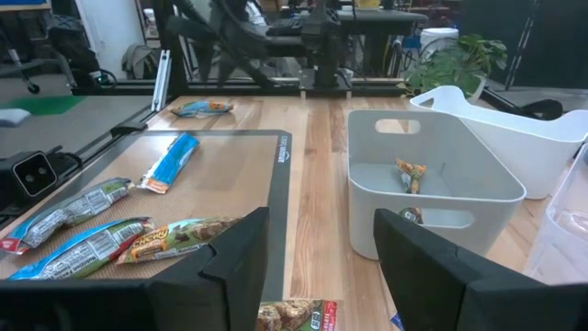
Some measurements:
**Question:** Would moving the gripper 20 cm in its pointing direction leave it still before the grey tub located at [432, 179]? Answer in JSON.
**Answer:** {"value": true}

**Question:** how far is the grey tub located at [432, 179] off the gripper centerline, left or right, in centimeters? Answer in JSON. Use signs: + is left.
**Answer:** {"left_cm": -17.1}

